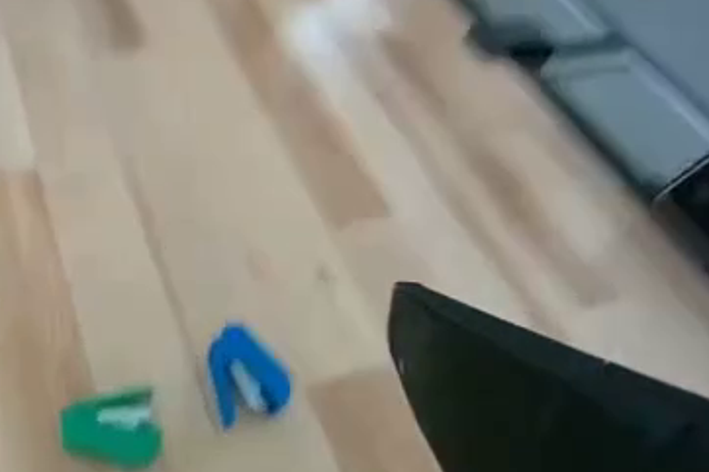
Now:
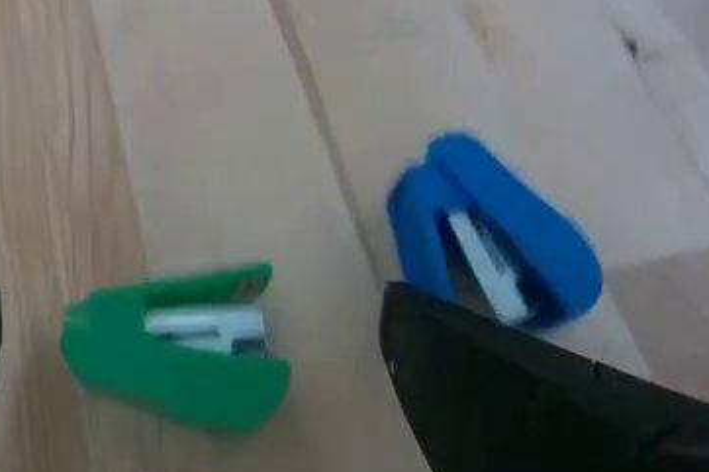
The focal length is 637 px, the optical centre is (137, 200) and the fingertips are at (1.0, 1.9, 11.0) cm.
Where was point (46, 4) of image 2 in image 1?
[35, 257]
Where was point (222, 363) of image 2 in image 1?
[132, 434]
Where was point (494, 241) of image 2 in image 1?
[250, 373]
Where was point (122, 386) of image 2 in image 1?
[88, 447]
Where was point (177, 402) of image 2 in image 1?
[112, 455]
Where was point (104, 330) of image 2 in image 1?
[77, 422]
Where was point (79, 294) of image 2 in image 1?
[64, 405]
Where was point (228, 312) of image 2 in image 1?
[133, 409]
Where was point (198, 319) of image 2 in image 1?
[120, 413]
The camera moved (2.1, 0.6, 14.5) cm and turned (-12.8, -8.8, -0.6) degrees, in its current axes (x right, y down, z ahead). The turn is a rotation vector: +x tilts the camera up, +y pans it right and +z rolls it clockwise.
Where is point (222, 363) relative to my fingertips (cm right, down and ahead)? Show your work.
Same point in image 1: (132, 434)
Lens distortion: small
With the camera's turn undone = (132, 434) rotated by (12.8, 8.8, 0.6) degrees = (227, 284)
Shift in y = 284 - 363 = -79 px
Pixels from centre = 284 - 200 = 84 px
Depth = (focal length × move down - pixels from centre × move ahead) / shift = (637 × 0.6 - 84 × 14.5) / (-79) = (382.2 - 1218) / (-79) = -835.8 / (-79) = 10.6 cm
Right of the camera = (x - centre x) × depth / focal length = (222 - 137) × 10.6 / 637 = 1.4 cm
Down from the camera = (y - centre y) × depth / focal length = (363 - 200) × 10.6 / 637 = 2.7 cm
Offset = (right, down, depth) - fingertips = (1.4, 2.7, 10.6) - (1.0, 1.9, 11.0) = (0.4, 0.8, -0.4) cm
Would closing now pinch that exact spot? yes
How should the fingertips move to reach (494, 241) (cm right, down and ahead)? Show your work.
Same point in image 1: (250, 373)
Lens distortion: small
With the camera's turn undone = (250, 373) rotated by (12.8, 8.8, 0.6) degrees = (348, 232)
Shift in x = 348 - 494 = -146 px
Pixels from centre = 348 - 137 = 211 px
Depth = (focal length × move right - pixels from centre × move ahead) / shift = (637 × 2.1 - 211 × 14.5) / (-146) = (1337.7 - 3059.5) / (-146) = -1721.8 / (-146) = 11.8 cm
Right of the camera = (x - centre x) × depth / focal length = (494 - 137) × 11.8 / 637 = 6.6 cm
Down from the camera = (y - centre y) × depth / focal length = (241 - 200) × 11.8 / 637 = 0.8 cm
Offset = (right, down, depth) - fingertips = (6.6, 0.8, 11.8) - (1.0, 1.9, 11.0) = (5.6, -1.1, 0.8) cm
Would closing now pinch that exact spot? no
